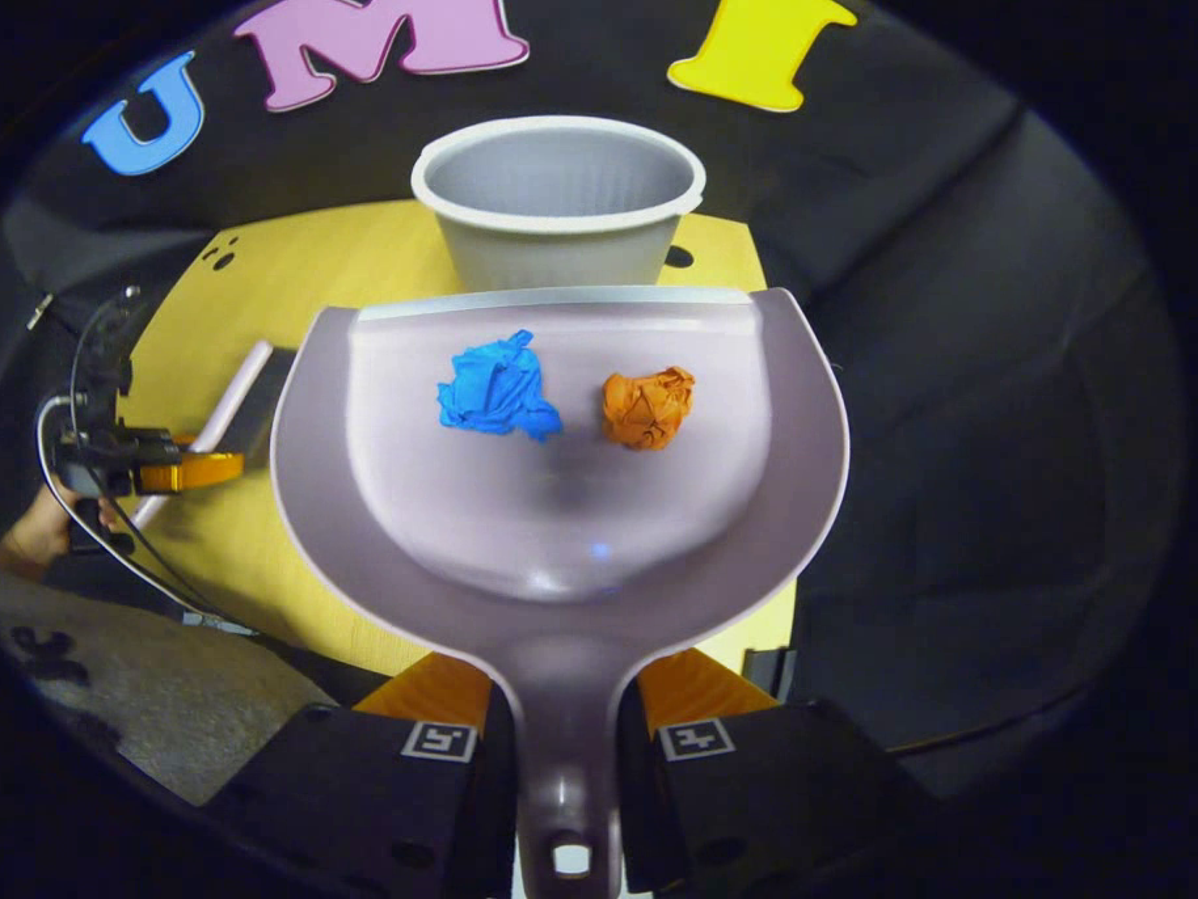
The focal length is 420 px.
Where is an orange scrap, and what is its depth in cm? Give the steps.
Position in the image: (649, 402)
Opposite edges: (603, 407), (690, 407)
Apparent span = 690 − 603 = 87 px
Physical span ≈ 3.6 cm
Distance = focal length × physical span ÷ apparent span = 420 × 3.6 ÷ 87 = 17.4 cm
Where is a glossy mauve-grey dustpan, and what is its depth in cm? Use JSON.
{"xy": [556, 556], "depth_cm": 15.6}
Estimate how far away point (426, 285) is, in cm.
36.0
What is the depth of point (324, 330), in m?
0.165
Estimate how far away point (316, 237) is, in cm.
39.7
